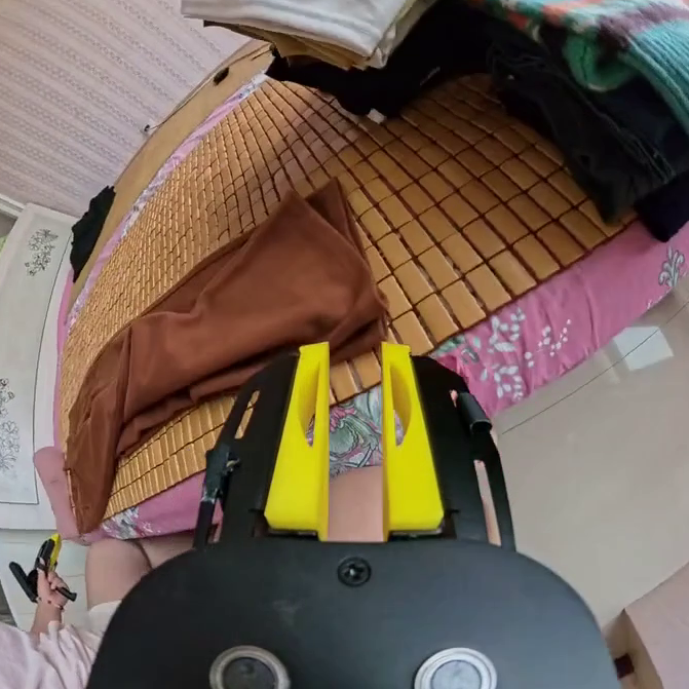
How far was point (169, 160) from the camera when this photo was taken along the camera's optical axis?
29.89 inches

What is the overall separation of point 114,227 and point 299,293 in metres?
1.216

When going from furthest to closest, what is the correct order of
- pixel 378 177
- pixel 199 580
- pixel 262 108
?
pixel 262 108 → pixel 378 177 → pixel 199 580

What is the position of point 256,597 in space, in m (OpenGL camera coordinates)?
(-0.017, -0.045, -0.039)

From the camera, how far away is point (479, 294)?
0.210 metres

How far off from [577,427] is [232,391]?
2.498 ft

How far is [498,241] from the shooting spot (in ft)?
0.689

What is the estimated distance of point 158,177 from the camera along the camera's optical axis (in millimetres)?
768

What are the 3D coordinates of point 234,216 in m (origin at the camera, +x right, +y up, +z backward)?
(-0.175, 0.202, -0.412)

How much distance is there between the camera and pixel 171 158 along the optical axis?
0.754 m

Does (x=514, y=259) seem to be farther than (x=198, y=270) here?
No

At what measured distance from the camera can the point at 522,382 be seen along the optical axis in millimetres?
204

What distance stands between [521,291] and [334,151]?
0.988 ft

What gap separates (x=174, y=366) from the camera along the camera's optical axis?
33.9cm

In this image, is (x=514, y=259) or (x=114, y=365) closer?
(x=514, y=259)

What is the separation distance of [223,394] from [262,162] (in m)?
0.382

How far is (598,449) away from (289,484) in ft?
2.671

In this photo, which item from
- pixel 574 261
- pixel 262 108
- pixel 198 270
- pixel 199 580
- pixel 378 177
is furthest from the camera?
pixel 262 108

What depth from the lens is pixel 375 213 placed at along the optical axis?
278 mm

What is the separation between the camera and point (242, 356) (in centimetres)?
30.2

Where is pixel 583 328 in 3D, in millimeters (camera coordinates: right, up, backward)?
(192, 14, -181)

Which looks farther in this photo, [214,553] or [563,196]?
[563,196]

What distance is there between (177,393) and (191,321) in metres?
0.103
